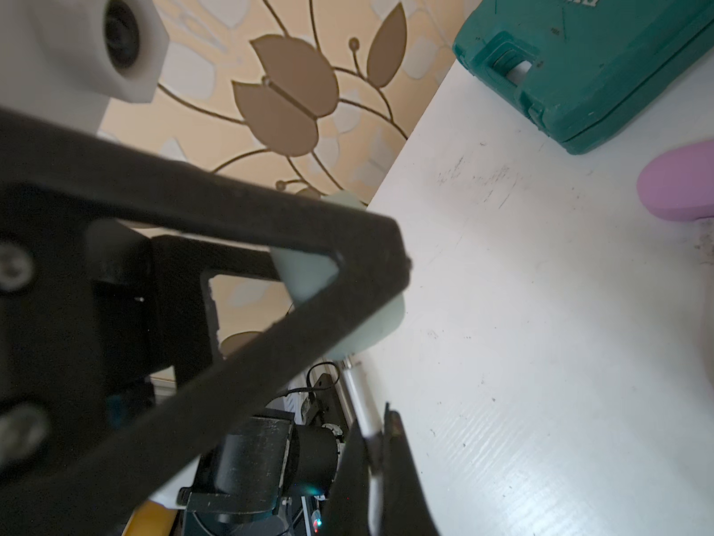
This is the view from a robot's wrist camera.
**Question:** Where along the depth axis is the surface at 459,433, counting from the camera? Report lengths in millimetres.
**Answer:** Roughly 249 millimeters.

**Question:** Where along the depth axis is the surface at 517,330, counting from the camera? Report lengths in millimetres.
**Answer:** Roughly 238 millimeters.

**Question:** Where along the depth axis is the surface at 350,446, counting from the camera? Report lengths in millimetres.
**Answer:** Roughly 81 millimeters.

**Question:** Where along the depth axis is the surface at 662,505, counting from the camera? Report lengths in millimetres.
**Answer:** Roughly 150 millimeters.

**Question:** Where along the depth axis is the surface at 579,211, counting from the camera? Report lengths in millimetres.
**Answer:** Roughly 228 millimeters.

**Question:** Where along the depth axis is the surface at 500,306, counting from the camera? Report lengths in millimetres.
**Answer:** Roughly 256 millimeters.

